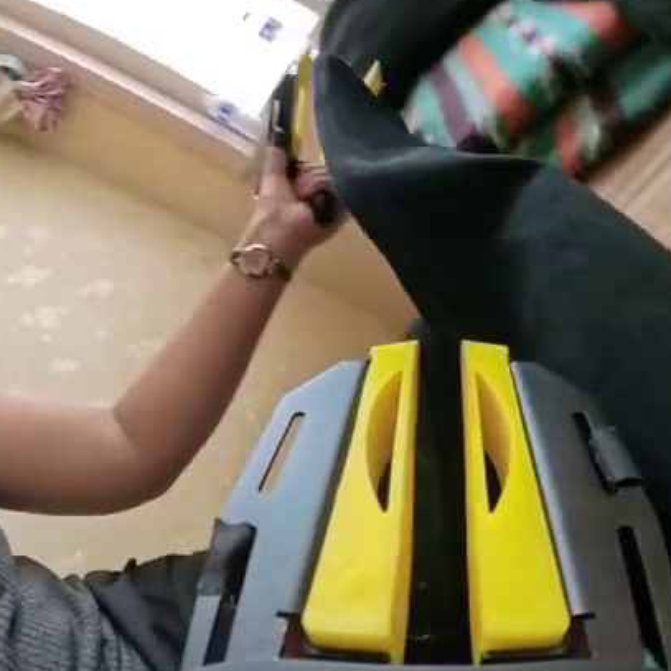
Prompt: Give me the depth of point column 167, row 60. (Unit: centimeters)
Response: 138.8 centimeters

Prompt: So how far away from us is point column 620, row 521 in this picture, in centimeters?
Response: 6.3 centimeters

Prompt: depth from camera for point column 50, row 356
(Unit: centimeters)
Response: 93.5 centimeters

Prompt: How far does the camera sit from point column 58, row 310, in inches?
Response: 40.1 inches

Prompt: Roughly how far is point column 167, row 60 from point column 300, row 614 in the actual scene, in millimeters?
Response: 1742 millimeters

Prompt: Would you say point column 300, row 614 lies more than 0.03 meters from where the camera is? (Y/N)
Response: Y

